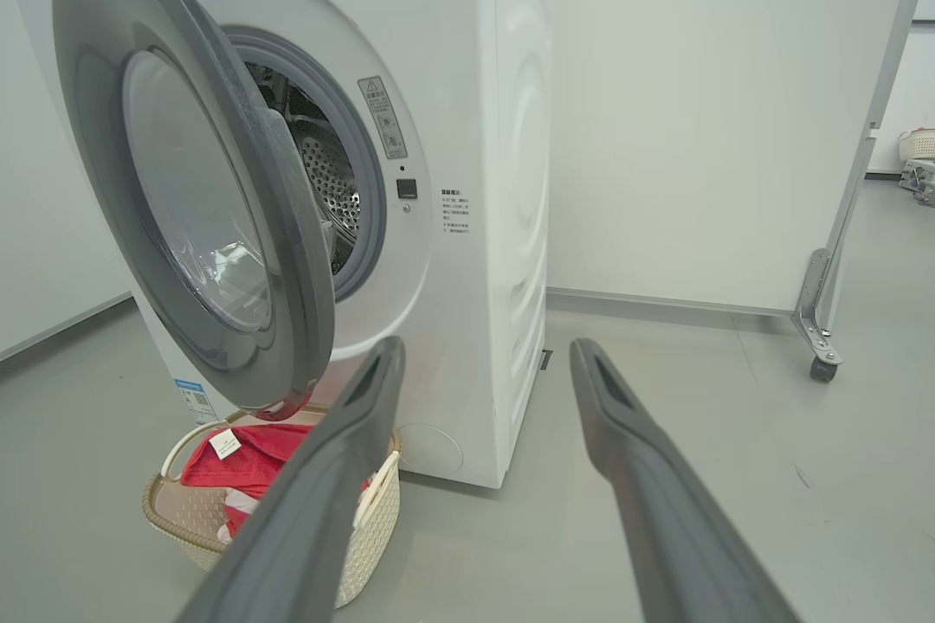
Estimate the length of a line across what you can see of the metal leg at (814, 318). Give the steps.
Physical size ≈ 25.0 cm
Edge pixels: (809, 264), (820, 380)
Apparent size = √((820 − 809)² + (380 − 264)²) = 117 px
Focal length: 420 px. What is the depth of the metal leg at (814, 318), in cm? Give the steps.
Depth = focal length × physical size ÷ apparent size = 420 × 25.0 ÷ 117 = 89.7 cm
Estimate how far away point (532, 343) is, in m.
0.829
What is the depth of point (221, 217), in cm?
58.6
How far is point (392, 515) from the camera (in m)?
0.588
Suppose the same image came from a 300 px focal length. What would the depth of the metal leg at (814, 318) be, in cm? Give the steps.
Depth = focal length × physical size ÷ apparent size = 300 × 25.0 ÷ 117 = 64.1 cm
